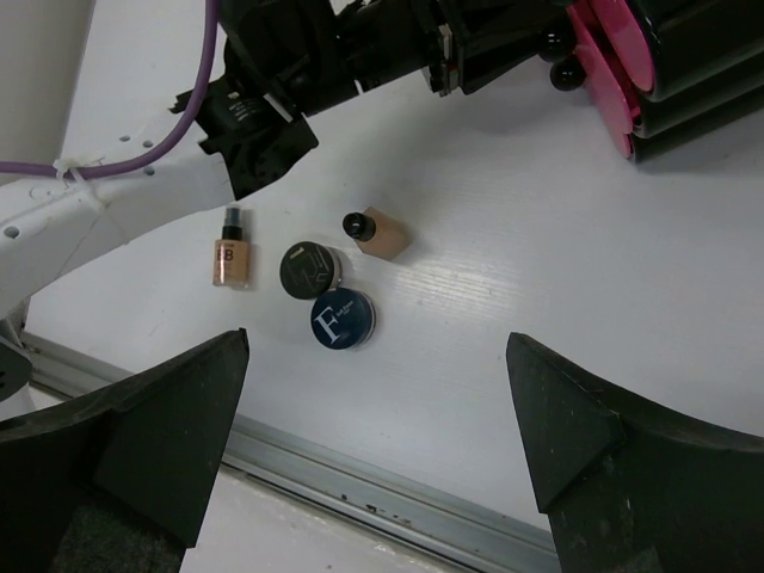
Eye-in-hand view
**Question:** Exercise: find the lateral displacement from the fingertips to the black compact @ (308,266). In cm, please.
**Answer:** left: 8.4

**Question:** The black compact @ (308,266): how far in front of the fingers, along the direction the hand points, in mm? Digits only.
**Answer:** 246

